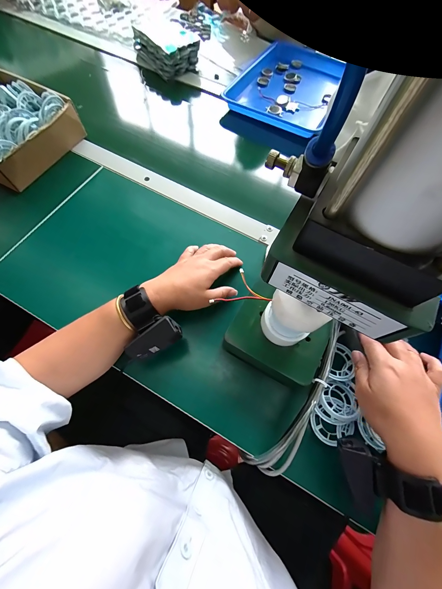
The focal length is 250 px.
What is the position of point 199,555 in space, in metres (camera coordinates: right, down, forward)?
(-0.018, 0.227, 0.214)

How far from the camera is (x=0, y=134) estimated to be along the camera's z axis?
0.449 m

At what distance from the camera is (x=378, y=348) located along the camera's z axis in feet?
0.981

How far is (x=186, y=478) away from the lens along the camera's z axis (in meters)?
0.311

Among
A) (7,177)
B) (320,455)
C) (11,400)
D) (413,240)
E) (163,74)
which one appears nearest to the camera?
(413,240)

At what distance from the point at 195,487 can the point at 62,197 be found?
1.717 feet

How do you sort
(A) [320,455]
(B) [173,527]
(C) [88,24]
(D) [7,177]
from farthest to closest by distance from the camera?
(C) [88,24]
(D) [7,177]
(A) [320,455]
(B) [173,527]

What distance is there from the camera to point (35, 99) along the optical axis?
0.482m

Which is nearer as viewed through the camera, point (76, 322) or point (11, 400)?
point (11, 400)

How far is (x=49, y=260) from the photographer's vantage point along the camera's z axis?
487 millimetres

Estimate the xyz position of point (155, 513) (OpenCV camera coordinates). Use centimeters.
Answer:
(-5.6, 18.8, 21.2)

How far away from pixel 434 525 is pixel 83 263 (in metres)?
0.656

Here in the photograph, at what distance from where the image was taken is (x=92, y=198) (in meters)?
0.509

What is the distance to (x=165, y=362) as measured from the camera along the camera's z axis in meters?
0.379

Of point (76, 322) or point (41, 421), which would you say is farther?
point (76, 322)

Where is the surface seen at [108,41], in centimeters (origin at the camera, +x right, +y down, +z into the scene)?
(-34.7, -78.4, 76.2)

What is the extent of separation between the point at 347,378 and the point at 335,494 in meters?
0.136

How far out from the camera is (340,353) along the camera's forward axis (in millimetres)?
362

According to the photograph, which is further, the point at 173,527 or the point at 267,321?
the point at 267,321

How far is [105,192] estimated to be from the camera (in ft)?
1.725

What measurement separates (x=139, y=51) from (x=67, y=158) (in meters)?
0.448

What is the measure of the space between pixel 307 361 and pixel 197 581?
8.99 inches

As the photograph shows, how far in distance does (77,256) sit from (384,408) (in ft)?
1.929
